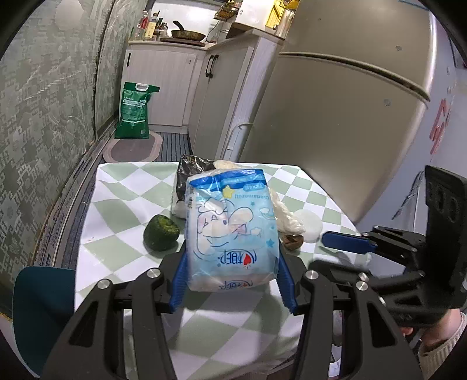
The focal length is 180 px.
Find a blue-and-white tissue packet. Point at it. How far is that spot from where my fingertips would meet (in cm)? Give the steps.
Where the fingertips would meet: at (231, 240), depth ≈ 13.1 cm
Blue-and-white tissue packet: at (231, 231), depth ≈ 9.9 cm
Ahead = object depth - fingertip depth = 9.9 - 13.1 = -3.2 cm
Right of the fingertips ≈ 0.0 cm
Down from the fingertips ≈ -1.4 cm
Straight-line distance = sqrt(ahead^2 + right^2 + down^2) = sqrt((-3.2)^2 + 0.0^2 + (-1.4)^2) = 3.5 cm
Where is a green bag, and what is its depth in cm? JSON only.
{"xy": [132, 126], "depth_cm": 106.4}
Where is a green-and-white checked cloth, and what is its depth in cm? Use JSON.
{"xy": [219, 335], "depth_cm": 8.5}
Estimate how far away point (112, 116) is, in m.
1.073
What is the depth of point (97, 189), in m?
0.120
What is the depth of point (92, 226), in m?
0.105
